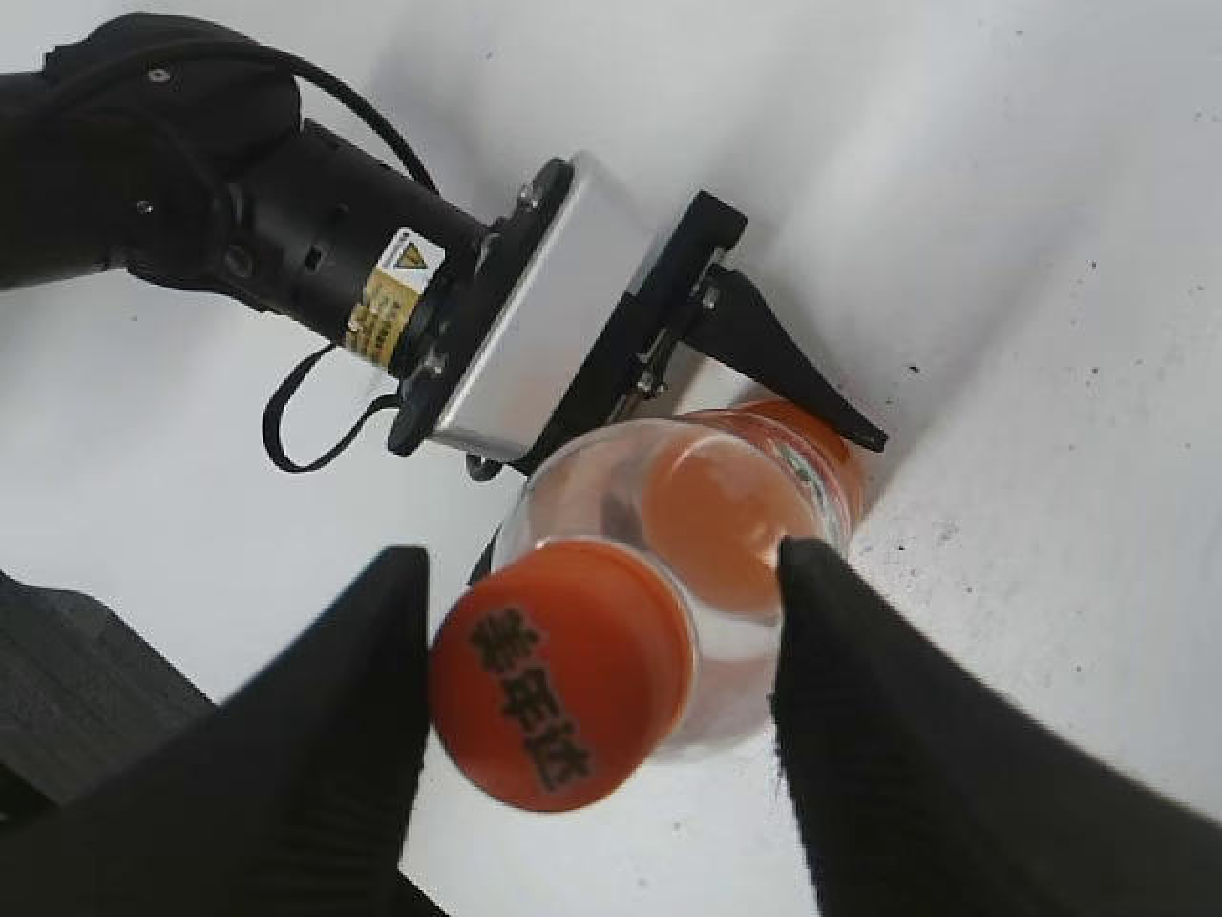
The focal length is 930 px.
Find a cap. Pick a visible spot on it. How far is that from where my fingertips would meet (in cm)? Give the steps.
Where the fingertips would meet: pixel (606, 619), depth ≈ 12.1 cm
Cap: pixel (558, 673), depth ≈ 10.5 cm
Ahead = object depth - fingertip depth = 10.5 - 12.1 = -1.6 cm
Right of the fingertips ≈ -0.5 cm
Down from the fingertips ≈ 0.3 cm
Straight-line distance = sqrt(ahead^2 + right^2 + down^2) = sqrt((-1.6)^2 + (-0.5)^2 + 0.3^2) = 1.7 cm
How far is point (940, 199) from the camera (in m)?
0.315
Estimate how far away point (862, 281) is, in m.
0.325
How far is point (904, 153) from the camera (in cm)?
31.8
